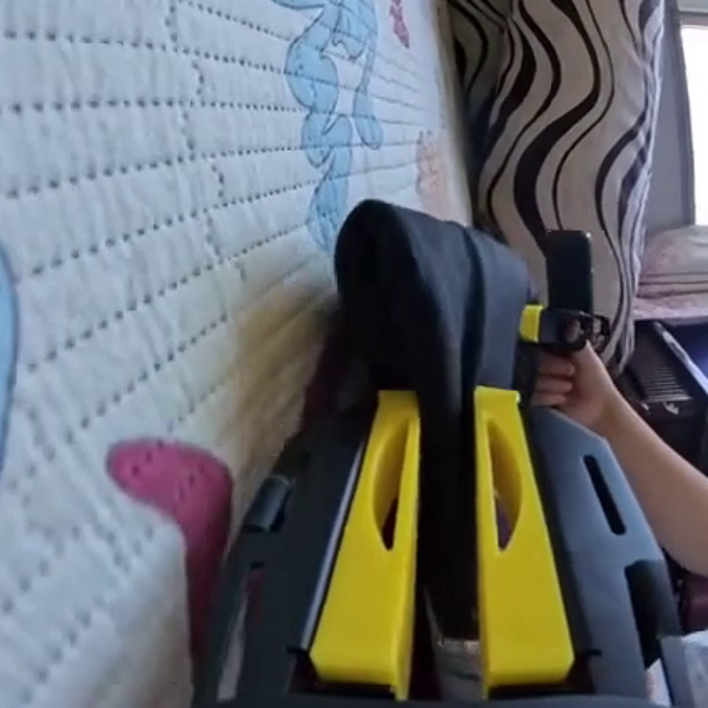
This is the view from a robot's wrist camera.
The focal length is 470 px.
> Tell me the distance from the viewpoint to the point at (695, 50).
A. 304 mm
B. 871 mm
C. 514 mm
B
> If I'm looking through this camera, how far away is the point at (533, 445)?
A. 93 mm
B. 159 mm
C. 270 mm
A
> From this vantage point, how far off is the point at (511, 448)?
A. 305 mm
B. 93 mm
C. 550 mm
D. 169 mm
B
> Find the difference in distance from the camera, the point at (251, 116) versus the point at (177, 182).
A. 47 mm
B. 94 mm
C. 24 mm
C
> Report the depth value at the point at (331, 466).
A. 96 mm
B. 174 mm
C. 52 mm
A
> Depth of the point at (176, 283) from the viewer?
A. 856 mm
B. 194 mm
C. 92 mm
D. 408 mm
C
